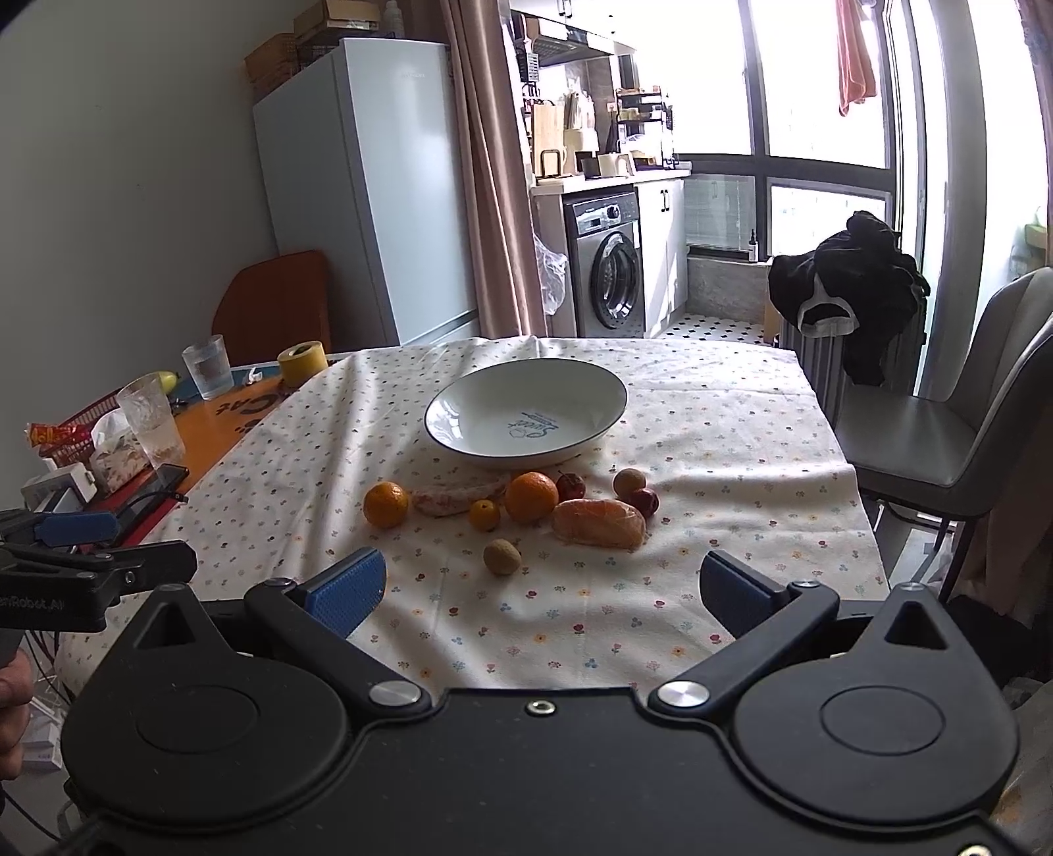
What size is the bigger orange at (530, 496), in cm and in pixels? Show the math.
Actual size ≈ 4.3 cm
Edges: (506, 509), (555, 485)
Size in pixels = √((555 − 506)² + (509 − 485)²) = 55 px
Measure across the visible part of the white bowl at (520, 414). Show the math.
Actual size ≈ 19.8 cm
Edges: (425, 425), (626, 403)
Size in pixels = √((626 − 425)² + (425 − 403)²) = 202 px
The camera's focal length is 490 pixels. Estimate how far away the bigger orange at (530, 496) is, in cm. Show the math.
Distance from the camera = focal length × actual size / size in pixels = 490 × 4.3 / 55 = 38.3 cm
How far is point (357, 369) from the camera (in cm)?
70.1
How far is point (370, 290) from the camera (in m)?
1.189
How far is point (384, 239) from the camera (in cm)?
111.5
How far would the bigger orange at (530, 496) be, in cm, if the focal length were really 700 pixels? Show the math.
Distance from the camera = focal length × actual size / size in pixels = 700 × 4.3 / 55 = 54.7 cm
